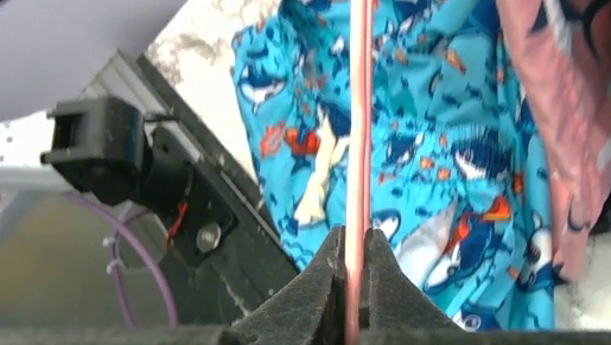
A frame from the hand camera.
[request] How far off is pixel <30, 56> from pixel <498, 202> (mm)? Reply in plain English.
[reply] Best guess: 651 mm.
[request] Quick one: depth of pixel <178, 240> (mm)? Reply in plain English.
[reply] It's 573 mm away.
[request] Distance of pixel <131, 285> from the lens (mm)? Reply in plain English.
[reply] Approximately 591 mm.
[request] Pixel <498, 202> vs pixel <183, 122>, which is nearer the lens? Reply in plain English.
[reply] I'd say pixel <498, 202>.
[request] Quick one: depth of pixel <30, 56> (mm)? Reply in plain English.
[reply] Roughly 727 mm from the viewpoint.
